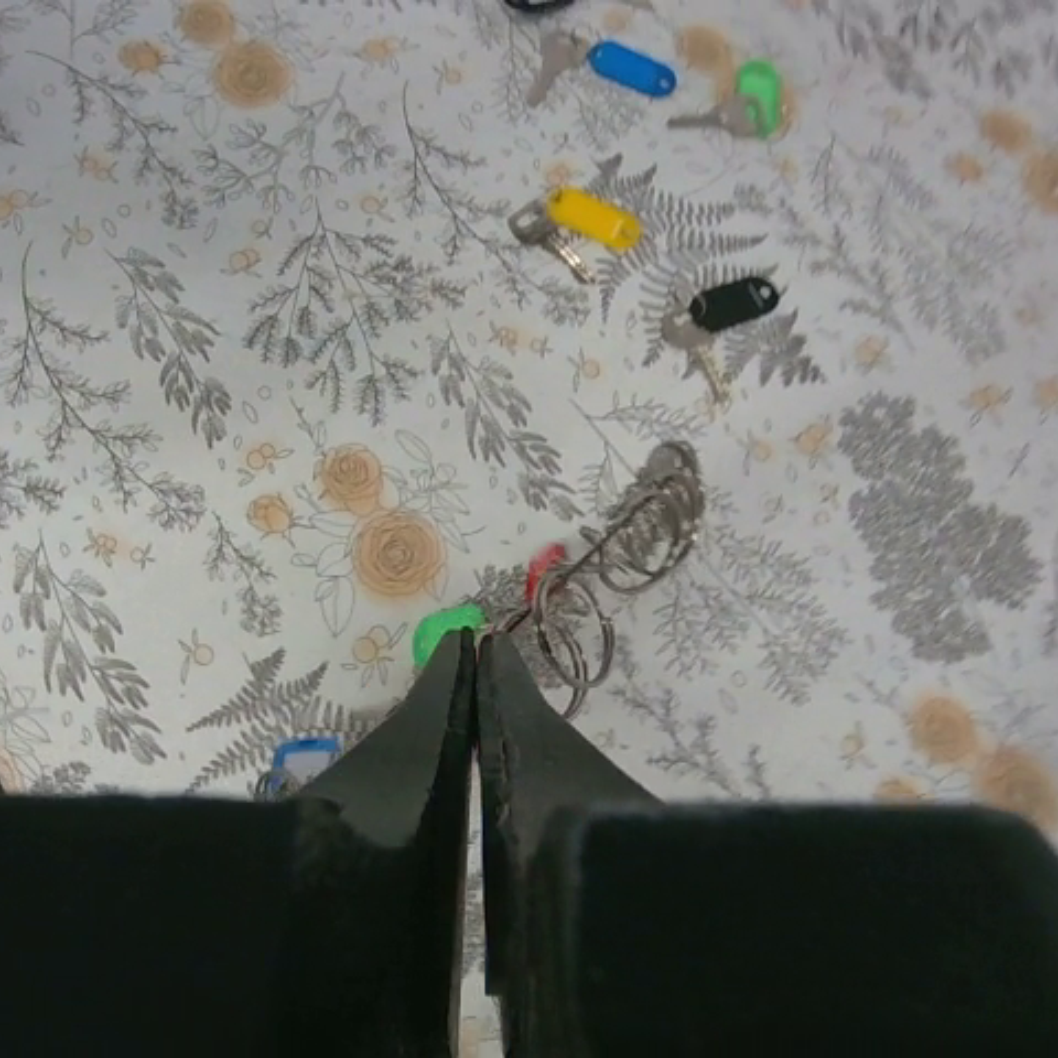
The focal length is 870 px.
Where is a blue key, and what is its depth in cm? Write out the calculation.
Pixel: (620, 65)
Endpoints: (592, 51), (672, 87)
Apparent span = √((672 - 592)² + (87 - 51)²) = 88 px
Physical span ≈ 4.6 cm
Depth = focal length × physical span / apparent span = 870 × 4.6 / 88 = 45.5 cm
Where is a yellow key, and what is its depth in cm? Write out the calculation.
Pixel: (571, 208)
Endpoints: (548, 198), (638, 239)
Apparent span = √((638 - 548)² + (239 - 198)²) = 99 px
Physical span ≈ 4.9 cm
Depth = focal length × physical span / apparent span = 870 × 4.9 / 99 = 43.1 cm
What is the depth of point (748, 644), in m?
0.378
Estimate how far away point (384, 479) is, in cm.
38.3
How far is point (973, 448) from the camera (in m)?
0.414
